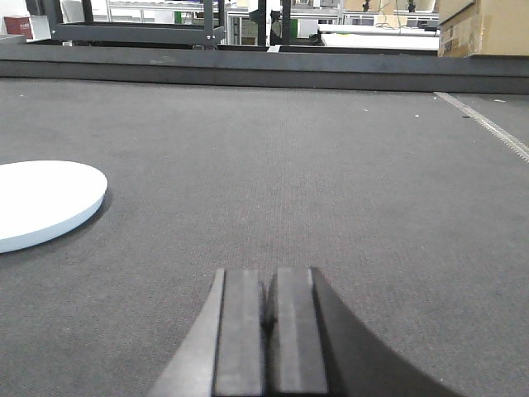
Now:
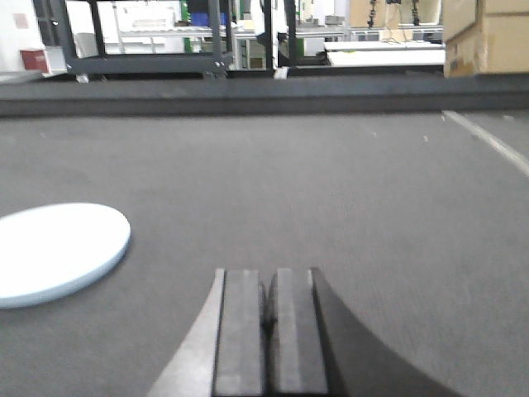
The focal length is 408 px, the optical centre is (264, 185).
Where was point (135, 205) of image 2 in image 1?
[116, 165]
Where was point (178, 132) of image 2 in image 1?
[165, 99]
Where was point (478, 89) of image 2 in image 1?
[472, 71]
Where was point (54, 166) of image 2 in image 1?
[32, 124]
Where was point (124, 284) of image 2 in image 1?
[99, 238]
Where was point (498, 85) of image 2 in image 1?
[491, 68]
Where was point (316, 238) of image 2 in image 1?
[303, 203]
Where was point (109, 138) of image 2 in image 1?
[92, 101]
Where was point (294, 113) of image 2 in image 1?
[285, 87]
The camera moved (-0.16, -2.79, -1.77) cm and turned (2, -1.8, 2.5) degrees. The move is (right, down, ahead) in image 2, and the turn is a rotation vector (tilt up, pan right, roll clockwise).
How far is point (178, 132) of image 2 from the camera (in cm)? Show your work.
Same point in image 1: (165, 99)
Lens distortion: small
Without the rotation = (165, 99) rotated by (-2, 1.8, -2.5) degrees = (176, 118)
Disparity in y = 118 - 132 = -14 px
Pixels from centre = 118 - 185 = -67 px
Depth = (focal length * move down - pixels from centre * move ahead) / disparity = (408 * (-2.79) - (-67) * (-1.77)) / (-14) = (-1138.32 - 118.59) / (-14) = -1256.91 / (-14) = 89.8 cm
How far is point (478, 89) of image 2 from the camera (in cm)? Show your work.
Same point in image 1: (472, 71)
Lens distortion: small
Without the rotation = (472, 71) rotated by (-2, 1.8, -2.5) degrees = (481, 75)
Disparity in y = 75 - 89 = -14 px
Pixels from centre = 75 - 185 = -110 px
Depth = (focal length * move down - pixels from centre * move ahead) / disparity = (408 * (-2.79) - (-110) * (-1.77)) / (-14) = (-1138.32 - 194.7) / (-14) = -1333.02 / (-14) = 95.2 cm
